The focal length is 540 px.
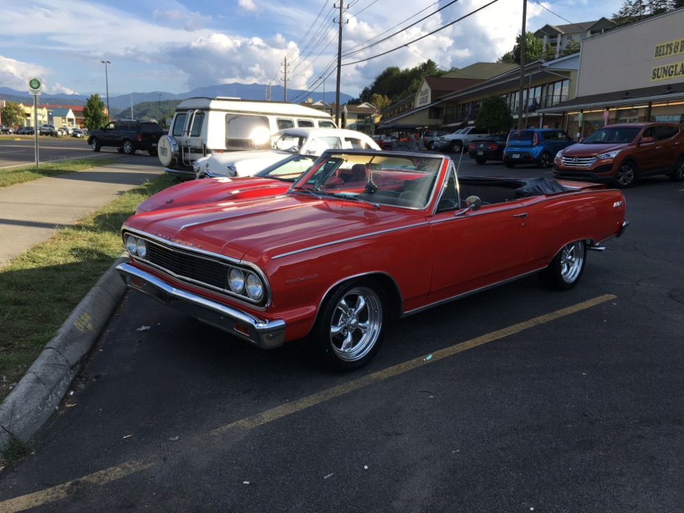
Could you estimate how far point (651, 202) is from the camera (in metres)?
12.0

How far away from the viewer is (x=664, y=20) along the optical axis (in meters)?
24.0

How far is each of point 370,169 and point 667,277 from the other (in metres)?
4.06

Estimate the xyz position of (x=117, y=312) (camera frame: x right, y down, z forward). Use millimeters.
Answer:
(-2157, 535, 5219)

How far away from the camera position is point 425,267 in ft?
13.3

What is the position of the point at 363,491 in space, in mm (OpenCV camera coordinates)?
(104, 1132, 2619)

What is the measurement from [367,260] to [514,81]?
42137 mm

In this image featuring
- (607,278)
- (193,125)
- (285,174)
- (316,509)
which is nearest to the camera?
(316,509)

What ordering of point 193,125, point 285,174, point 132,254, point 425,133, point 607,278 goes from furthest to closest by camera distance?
point 425,133 → point 193,125 → point 285,174 → point 607,278 → point 132,254

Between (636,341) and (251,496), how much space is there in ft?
11.4

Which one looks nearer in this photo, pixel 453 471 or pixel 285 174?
pixel 453 471

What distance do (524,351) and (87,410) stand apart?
124 inches

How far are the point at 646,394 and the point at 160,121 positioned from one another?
273 feet

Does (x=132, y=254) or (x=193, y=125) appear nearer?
(x=132, y=254)

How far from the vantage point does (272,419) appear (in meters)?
3.26

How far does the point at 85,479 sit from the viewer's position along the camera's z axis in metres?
2.71

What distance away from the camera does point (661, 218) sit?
33.6 feet

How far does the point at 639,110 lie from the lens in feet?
87.1

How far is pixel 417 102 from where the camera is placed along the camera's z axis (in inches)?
2936

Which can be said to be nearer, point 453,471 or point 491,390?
point 453,471

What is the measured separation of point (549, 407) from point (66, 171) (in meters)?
15.9

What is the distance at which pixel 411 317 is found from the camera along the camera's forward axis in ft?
16.6

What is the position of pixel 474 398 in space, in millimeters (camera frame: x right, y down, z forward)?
(859, 921, 3529)
